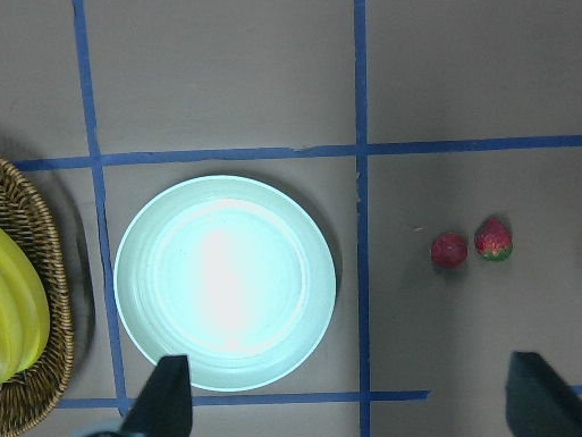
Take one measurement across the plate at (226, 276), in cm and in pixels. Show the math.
True span: about 19.7 cm
Edge pixels: (127, 228), (323, 334)
Span in the image = sqrt((323 - 127)^2 + (334 - 228)^2) = 223 px
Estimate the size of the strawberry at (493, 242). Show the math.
True span: about 3.5 cm
Edge pixels: (479, 228), (508, 257)
Span in the image = sqrt((508 - 479)^2 + (257 - 228)^2) = 41 px
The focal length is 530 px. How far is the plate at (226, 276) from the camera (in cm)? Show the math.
Distance from the camera = focal length * true span / span in the image = 530 * 19.7 / 223 = 46.8 cm
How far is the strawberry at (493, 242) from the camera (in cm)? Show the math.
Distance from the camera = focal length * true span / span in the image = 530 * 3.5 / 41 = 45.2 cm
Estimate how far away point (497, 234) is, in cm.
45.7
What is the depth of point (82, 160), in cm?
47.4
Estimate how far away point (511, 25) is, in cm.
44.6
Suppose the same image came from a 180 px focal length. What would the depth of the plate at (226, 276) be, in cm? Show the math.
Distance from the camera = focal length * true span / span in the image = 180 * 19.7 / 223 = 15.9 cm
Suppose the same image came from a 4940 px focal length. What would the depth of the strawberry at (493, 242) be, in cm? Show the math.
Distance from the camera = focal length * true span / span in the image = 4940 * 3.5 / 41 = 421.7 cm
